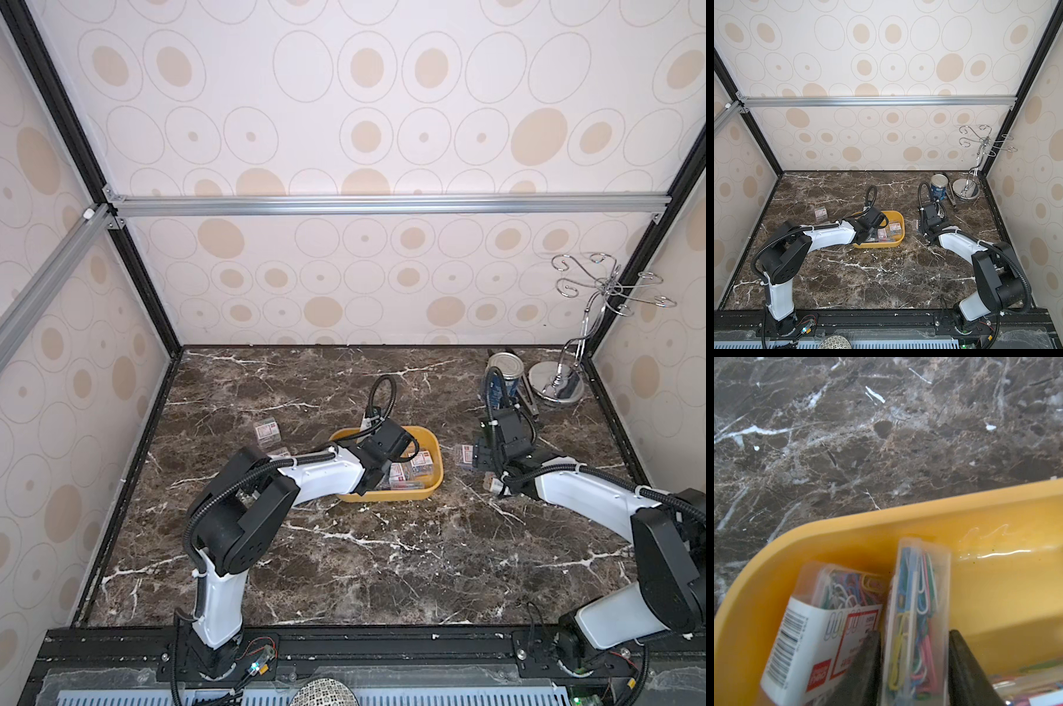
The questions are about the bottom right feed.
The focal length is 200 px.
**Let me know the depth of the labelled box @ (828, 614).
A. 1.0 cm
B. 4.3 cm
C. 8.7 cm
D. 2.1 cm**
C

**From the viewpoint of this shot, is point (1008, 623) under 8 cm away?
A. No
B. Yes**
A

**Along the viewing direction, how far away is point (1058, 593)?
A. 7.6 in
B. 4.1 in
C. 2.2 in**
B

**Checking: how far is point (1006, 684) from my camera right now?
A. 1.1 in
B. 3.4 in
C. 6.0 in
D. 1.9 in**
B

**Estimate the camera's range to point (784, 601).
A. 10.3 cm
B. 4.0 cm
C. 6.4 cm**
A

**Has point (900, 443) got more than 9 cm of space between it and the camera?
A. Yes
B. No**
A

